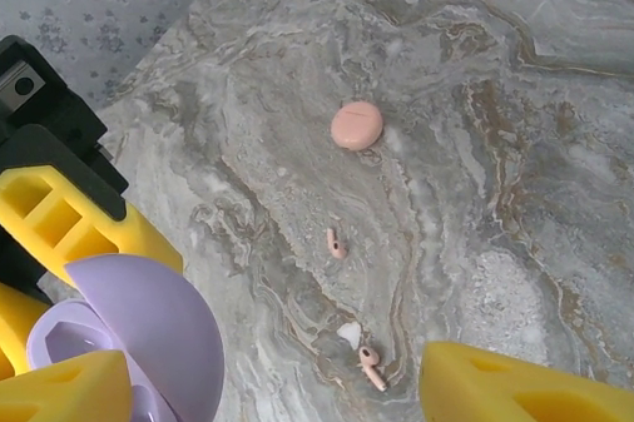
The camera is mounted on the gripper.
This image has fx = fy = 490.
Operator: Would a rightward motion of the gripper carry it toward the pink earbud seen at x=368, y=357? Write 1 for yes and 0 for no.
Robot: 1
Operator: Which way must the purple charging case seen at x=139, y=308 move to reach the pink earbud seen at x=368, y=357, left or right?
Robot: Right
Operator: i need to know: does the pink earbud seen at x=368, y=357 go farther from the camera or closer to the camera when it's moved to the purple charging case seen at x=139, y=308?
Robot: Closer
